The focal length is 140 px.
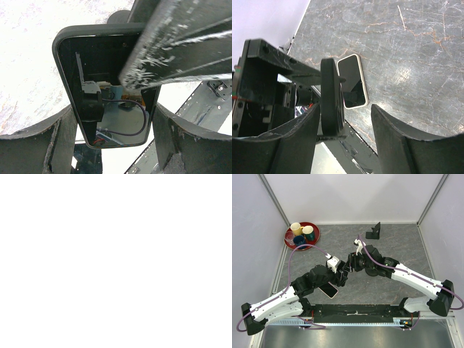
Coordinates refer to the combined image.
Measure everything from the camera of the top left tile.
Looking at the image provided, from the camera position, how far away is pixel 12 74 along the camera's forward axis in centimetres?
31.0

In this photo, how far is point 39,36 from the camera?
1.122ft

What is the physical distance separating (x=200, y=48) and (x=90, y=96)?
8.0 centimetres

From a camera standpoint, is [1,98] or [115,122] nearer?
[115,122]

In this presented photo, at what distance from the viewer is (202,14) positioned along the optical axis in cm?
6.0

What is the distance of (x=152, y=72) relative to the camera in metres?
0.08

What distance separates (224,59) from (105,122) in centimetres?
10.4

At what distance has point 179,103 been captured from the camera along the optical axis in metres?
0.37

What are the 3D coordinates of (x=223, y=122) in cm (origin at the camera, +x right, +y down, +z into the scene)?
(28.3, 9.5, 37.9)

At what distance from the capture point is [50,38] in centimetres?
34.6

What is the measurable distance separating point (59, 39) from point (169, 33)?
0.06m

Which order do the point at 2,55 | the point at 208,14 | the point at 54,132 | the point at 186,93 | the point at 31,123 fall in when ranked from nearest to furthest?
the point at 208,14, the point at 54,132, the point at 31,123, the point at 2,55, the point at 186,93

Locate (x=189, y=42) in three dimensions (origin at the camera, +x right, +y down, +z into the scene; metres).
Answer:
(0.034, -0.021, 0.068)

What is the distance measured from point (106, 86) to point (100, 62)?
0.068 ft

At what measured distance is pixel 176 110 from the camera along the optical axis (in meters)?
0.36

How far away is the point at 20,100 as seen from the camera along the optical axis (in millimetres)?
301

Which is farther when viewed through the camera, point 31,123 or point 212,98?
point 212,98

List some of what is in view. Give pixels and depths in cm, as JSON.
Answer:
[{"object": "dark-cased phone", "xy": [97, 72], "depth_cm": 9.7}]
